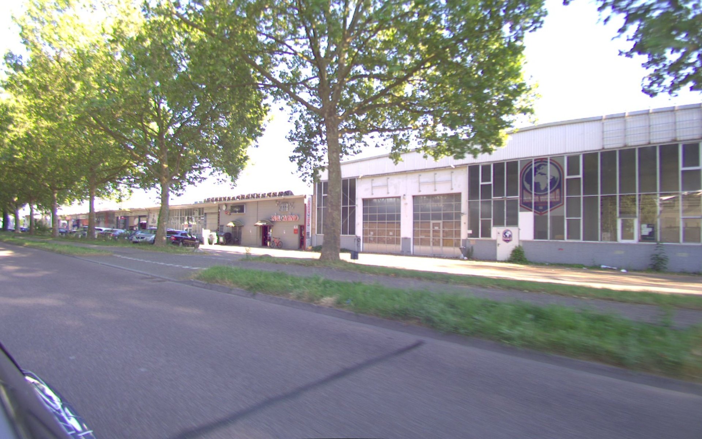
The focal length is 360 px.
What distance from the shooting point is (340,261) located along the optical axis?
10551 millimetres

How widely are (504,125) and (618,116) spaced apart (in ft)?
42.0

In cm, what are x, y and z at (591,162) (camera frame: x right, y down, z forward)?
(1384, -305, 2057)

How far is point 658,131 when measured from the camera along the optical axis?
1855 cm

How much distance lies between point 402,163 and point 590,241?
13.5 m

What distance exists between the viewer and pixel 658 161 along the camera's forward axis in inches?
729

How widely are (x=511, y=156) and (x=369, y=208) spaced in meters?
12.1

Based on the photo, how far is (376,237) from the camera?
3064cm

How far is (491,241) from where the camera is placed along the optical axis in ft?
78.7

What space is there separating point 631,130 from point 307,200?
2458cm

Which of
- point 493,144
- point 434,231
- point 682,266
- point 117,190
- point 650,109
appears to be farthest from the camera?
point 117,190

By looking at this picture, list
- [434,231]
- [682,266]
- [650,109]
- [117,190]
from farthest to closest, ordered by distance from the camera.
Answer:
[117,190]
[434,231]
[650,109]
[682,266]

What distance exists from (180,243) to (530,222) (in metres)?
20.6

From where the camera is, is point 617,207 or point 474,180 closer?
point 617,207

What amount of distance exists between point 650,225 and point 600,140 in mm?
5000

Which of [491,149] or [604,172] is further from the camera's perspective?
[491,149]

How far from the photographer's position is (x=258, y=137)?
71.2 ft

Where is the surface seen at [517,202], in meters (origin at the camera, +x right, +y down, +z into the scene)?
(10.82, -0.96, 23.00)

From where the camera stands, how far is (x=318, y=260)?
420 inches

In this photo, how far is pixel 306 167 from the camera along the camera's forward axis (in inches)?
782

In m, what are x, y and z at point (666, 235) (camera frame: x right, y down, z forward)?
(16.08, 0.82, 18.28)

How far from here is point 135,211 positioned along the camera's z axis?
2589 inches

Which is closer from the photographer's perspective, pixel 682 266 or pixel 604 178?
pixel 682 266
